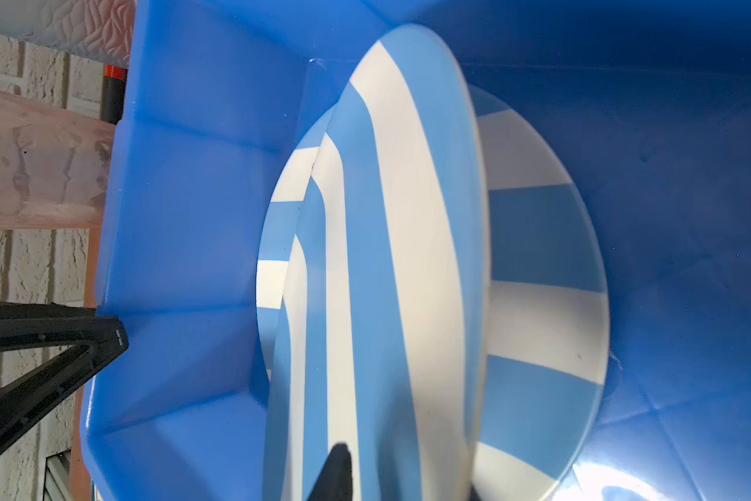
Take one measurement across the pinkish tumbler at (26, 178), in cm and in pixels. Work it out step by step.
Physical span ≈ 7.8 cm
Edges: (21, 229), (36, 100)
Span in the image = √((36 - 21)² + (229 - 100)²) = 130 px
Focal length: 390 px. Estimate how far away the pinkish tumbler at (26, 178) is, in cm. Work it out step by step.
Distance from the camera = focal length × physical span / span in the image = 390 × 7.8 / 130 = 23.4 cm
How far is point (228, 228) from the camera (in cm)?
23.8
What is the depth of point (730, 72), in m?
0.12
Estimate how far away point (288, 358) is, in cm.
19.3
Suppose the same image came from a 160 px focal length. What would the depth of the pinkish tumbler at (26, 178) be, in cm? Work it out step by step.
Distance from the camera = focal length × physical span / span in the image = 160 × 7.8 / 130 = 9.6 cm
